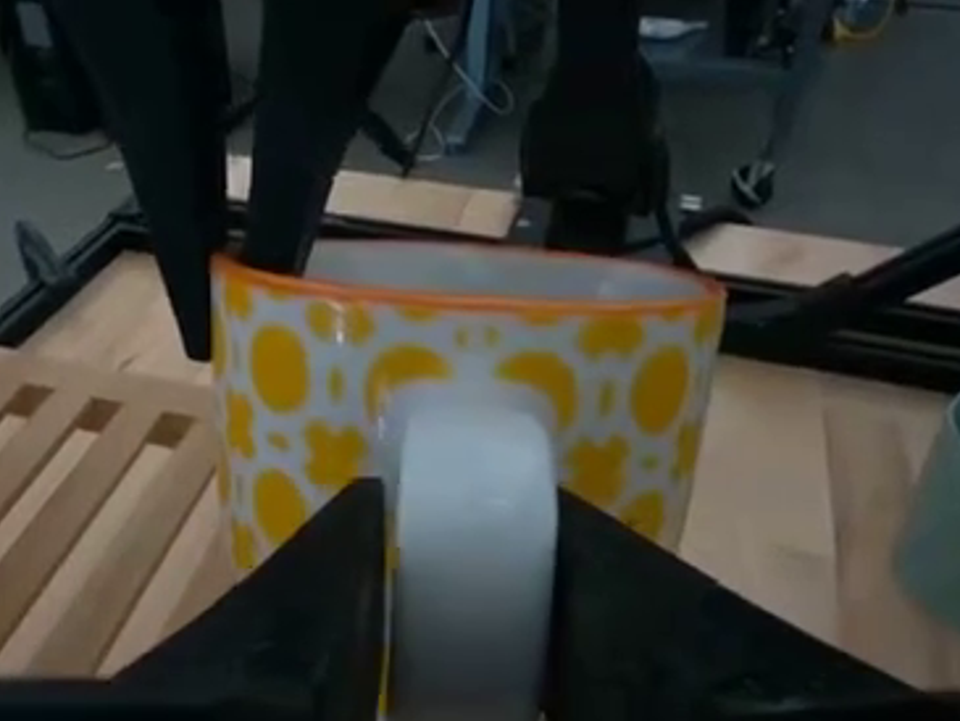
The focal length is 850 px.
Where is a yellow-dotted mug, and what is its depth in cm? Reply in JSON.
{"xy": [522, 340], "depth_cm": 10.4}
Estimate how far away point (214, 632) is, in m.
0.07
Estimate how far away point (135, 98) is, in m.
0.13
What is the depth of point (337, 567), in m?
0.08
